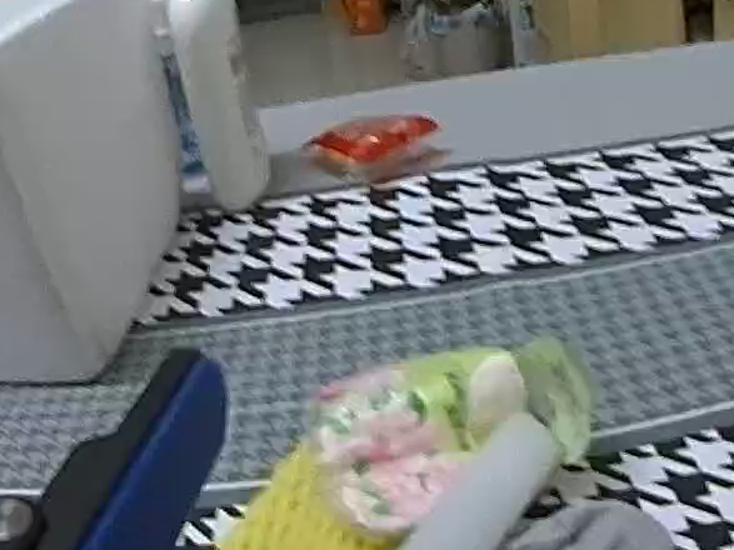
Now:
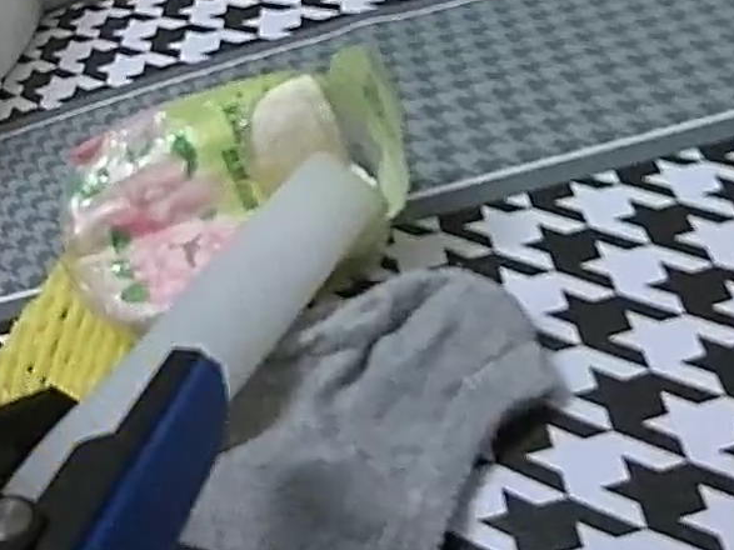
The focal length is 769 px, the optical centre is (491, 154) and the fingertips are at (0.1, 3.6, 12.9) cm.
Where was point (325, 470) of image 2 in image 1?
out of view
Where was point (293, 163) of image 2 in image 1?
[497, 419]
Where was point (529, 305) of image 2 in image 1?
[666, 527]
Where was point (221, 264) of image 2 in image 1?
[455, 493]
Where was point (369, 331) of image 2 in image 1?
[556, 543]
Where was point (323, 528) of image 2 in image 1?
out of view
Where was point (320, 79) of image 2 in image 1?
[516, 355]
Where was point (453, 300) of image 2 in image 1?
[618, 523]
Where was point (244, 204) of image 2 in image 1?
[461, 447]
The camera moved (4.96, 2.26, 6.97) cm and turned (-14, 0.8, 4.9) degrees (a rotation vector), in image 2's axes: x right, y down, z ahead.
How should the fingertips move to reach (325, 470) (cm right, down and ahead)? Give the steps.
Match in image 1: out of view, so can't triangulate
Depth by eye ≈ 13.2 cm
Right of the camera ≈ -3.1 cm
Down from the camera ≈ 5.9 cm
From the fingertips = (right, down, depth) − fingertips = (-3.1, 5.9, 13.2) − (0.1, 3.6, 12.9) = (-3.2, 2.3, 0.3) cm
If I closed now, would that point be between the fingertips? no
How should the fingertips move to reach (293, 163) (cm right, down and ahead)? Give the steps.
Match in image 1: (497, 419)
Lens distortion: small
With the camera's turn undone = (497, 419) rotated by (14, -0.8, -4.9) degrees = (500, 221)
Disparity in x = 500 − 293 = 207 px
Pixels from centre = 500 − 491 = 9 px
Depth = (focal length × move right − pixels from centre × move ahead) / disparity = (769 × 4.96 − 9 × 6.97) / 207 = (3814.24 − 62.73) / 207 = 3751.51 / 207 = 18.1 cm
Right of the camera = (x − centre x) × depth / focal length = (293 − 491) × 18.1 / 769 = -4.7 cm
Down from the camera = (y − centre y) × depth / focal length = (163 − 154) × 18.1 / 769 = 0.2 cm
From the fingertips = (right, down, depth) − fingertips = (-4.7, 0.2, 18.1) − (0.1, 3.6, 12.9) = (-4.8, -3.4, 5.2) cm
If I closed now, would that point be between the fingertips? no
